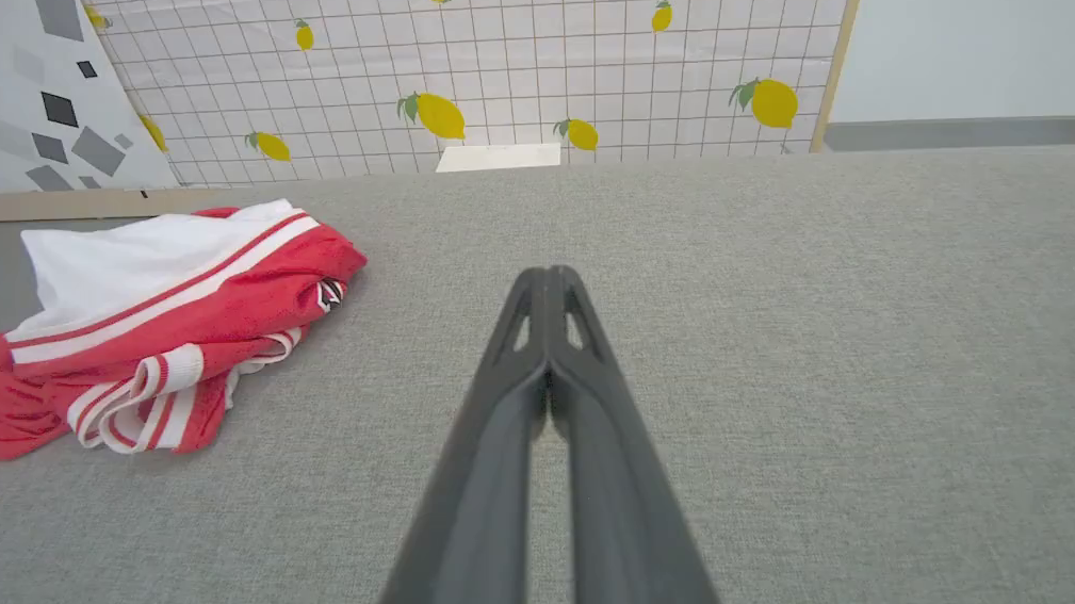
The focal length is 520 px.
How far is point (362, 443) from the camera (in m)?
0.238
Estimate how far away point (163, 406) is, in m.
0.231
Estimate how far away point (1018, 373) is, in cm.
23.6
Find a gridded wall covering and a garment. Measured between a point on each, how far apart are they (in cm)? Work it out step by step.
Gridded wall covering: at (368, 23), depth ~ 84.9 cm
Garment: at (183, 295), depth ~ 25.4 cm
Difference across the image ~ 40.1 cm
Depth difference = 84.9 - 25.4 = 59.5 cm
Distance = sqrt(difference across the image**2 + depth difference**2) = sqrt(40.1**2 + 59.5**2) = 71.8 cm
